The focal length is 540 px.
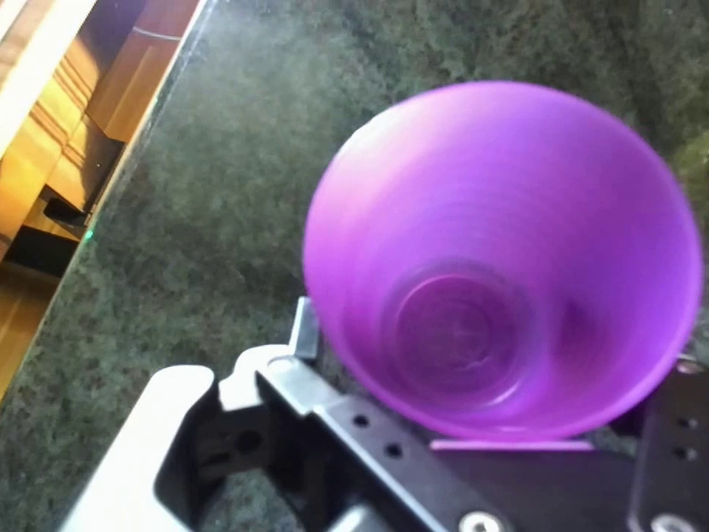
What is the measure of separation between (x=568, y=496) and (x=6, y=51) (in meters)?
0.471

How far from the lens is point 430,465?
0.081 metres

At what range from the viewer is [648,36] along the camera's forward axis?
0.734 ft

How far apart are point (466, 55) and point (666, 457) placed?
0.607 feet

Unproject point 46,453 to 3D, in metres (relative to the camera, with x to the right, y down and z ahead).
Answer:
(-0.106, 0.064, 0.184)

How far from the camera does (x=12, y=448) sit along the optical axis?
18.6 centimetres

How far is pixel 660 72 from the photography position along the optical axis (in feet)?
0.713

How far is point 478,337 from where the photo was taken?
178 millimetres

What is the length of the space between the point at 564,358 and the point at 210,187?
0.472ft

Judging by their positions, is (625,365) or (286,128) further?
(286,128)

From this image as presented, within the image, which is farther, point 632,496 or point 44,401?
point 44,401

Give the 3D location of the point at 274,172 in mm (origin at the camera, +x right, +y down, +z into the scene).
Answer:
(-32, -37, 215)

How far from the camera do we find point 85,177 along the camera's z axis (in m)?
0.546

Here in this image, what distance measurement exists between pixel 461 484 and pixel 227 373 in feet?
0.417

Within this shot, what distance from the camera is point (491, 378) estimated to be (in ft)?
0.569

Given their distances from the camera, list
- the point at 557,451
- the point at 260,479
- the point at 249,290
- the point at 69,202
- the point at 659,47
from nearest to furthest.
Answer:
the point at 557,451
the point at 260,479
the point at 249,290
the point at 659,47
the point at 69,202

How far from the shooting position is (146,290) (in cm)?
20.2

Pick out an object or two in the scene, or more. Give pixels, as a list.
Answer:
- cup [501, 170]
